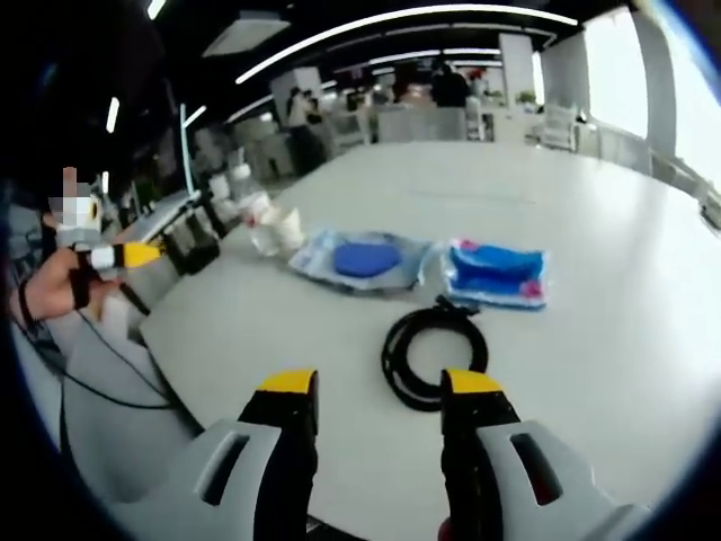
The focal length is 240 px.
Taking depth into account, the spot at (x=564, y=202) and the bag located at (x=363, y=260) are 46.2 centimeters apart.
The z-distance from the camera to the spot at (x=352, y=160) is 87.8 centimeters.
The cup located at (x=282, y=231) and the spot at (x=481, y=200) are 38.4 centimeters apart.
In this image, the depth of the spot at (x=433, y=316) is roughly 24.0 centimeters.
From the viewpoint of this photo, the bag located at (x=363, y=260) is 33.7 centimeters away.
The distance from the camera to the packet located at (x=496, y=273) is 25.8 centimeters.
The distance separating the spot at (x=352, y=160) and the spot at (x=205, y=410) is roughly 90.9 centimeters.
